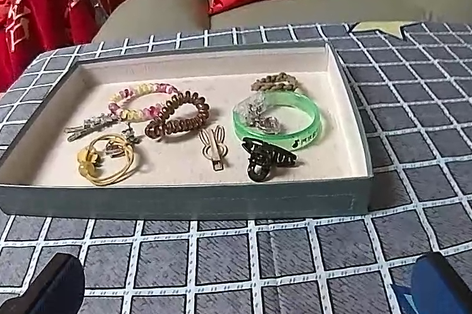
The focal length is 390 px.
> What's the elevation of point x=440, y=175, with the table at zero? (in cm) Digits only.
0.0
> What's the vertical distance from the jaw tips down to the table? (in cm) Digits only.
9.2
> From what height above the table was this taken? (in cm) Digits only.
20.1
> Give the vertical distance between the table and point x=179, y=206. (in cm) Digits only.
1.6
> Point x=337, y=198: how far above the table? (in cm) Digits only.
1.8
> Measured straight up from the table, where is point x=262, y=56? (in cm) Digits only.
2.1
